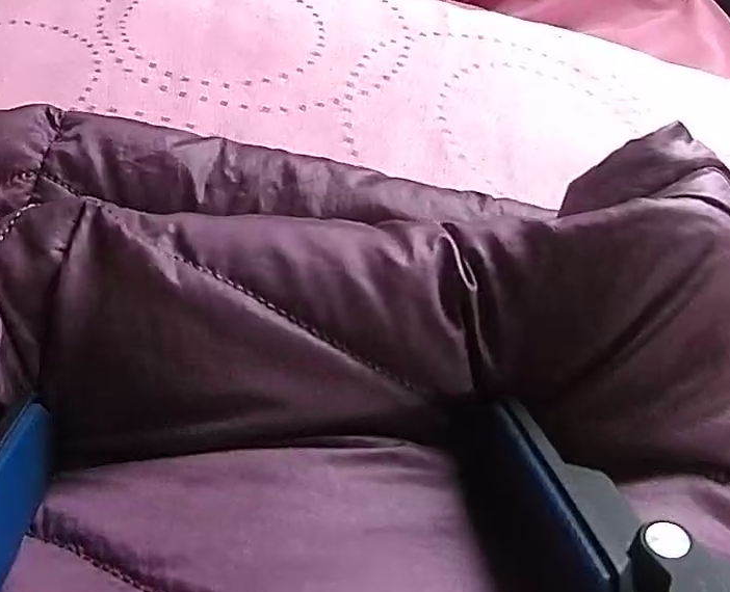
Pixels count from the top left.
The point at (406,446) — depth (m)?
0.109 meters
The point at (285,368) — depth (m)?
0.104 meters
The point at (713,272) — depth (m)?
0.099 meters
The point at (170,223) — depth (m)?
0.110 meters
